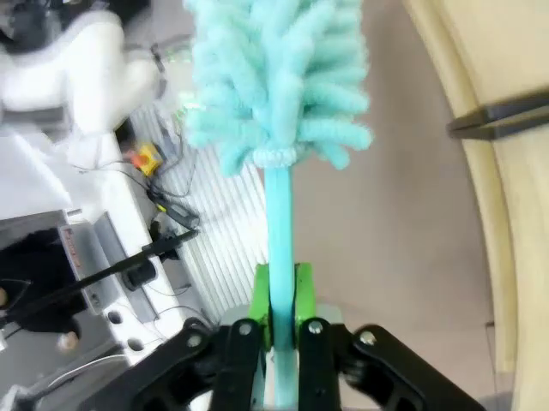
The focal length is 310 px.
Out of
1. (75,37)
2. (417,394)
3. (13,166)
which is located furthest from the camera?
(13,166)

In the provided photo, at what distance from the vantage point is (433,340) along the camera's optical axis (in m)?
0.569

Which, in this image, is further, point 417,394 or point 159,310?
point 159,310

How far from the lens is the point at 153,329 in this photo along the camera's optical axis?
1.079 metres

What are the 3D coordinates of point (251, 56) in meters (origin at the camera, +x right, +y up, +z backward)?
(-0.007, 0.051, -0.092)

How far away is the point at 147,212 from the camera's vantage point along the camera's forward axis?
1.003m

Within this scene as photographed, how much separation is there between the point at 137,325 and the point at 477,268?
3.932 ft

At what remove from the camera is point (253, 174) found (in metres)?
0.845

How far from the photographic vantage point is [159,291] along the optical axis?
100.0 cm

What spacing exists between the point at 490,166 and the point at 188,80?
2.338 feet

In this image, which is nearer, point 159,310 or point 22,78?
point 22,78

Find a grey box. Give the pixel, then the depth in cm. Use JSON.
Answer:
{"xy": [97, 258], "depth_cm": 111.6}

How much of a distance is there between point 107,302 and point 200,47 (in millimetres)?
1229

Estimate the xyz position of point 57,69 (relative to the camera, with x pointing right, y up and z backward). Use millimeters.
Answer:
(-473, 312, -505)

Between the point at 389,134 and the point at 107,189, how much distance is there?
951mm

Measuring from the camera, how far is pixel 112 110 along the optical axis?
22.49 inches

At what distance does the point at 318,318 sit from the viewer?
0.104 m

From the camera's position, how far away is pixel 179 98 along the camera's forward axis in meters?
0.752

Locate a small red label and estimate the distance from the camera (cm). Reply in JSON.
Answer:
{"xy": [73, 250], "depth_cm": 96.5}
